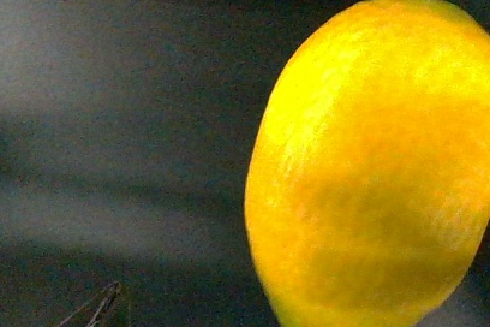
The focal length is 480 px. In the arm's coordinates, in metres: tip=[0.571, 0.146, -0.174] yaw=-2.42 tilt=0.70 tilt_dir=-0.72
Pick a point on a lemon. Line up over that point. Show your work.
Lemon: at (382, 170)
Going straight down, the gripper lands at: (319, 301)
Error right in the image ≈ 0.012 m
Error up in the image ≈ 0.024 m
Image right, in the arm's axes = (cos(yaw), sin(yaw)) = (cos(-2.42), sin(-2.42)) = (-0.751, -0.661)
Image up, in the arm's axes = (-sin(yaw), cos(yaw)) = (0.661, -0.751)
Move = error right × image right + error up × image up = 0.012 × (-0.751, -0.661) + 0.024 × (0.661, -0.751) = (0.007, -0.026) m
Goal = tip + move = (0.571, 0.146) + (0.007, -0.026) = (0.578, 0.120) m
Length of the move = √(0.007² + (-0.026)²) = 0.027 m
Lined up already (within 0.02 m)? 0.027 ≥ 0.02, so no
